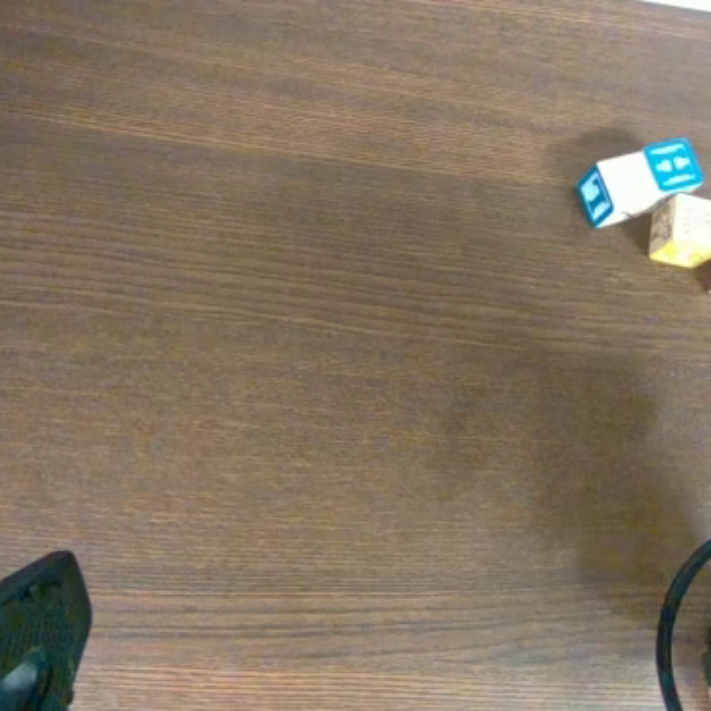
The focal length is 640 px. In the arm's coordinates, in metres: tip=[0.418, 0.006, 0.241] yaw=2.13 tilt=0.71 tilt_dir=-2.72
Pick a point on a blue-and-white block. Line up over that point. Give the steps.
Blue-and-white block: pixel (631, 180)
Spot straight below the gripper: (344, 534)
Offset right in the picture ≈ 0.157 m
Offset up in the picture ≈ 0.200 m
Picture right, in the arm's axes = (cos(yaw), sin(yaw)) = (cos(2.13), sin(2.13)) = (-0.531, 0.848)
Picture up, in the arm's axes = (-sin(yaw), cos(yaw)) = (-0.848, -0.531)
Move = offset right * picture right + offset up * picture up = 0.157 * (-0.531, 0.848) + 0.200 * (-0.848, -0.531) = (-0.253, 0.027) m
Goal = tip + move = (0.418, 0.006) + (-0.253, 0.027) = (0.165, 0.033) m
Length of the move = sqrt((-0.253)^2 + 0.027^2) = 0.254 m
Already lined up (within 0.02 m)? 0.254 >= 0.02, so no
